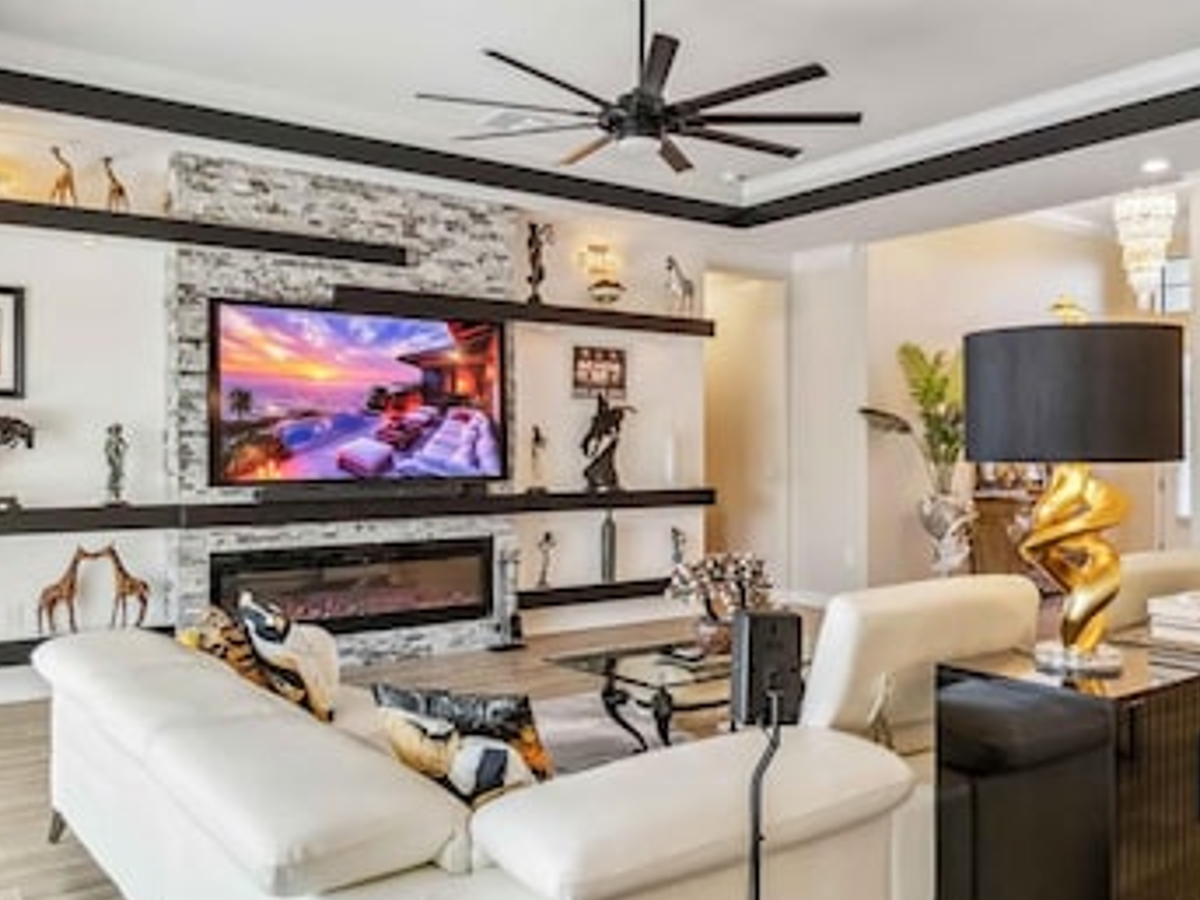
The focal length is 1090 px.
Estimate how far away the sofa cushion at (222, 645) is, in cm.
302.0
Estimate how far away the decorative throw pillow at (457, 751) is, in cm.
217.6
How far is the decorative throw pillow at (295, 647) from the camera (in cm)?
304.3
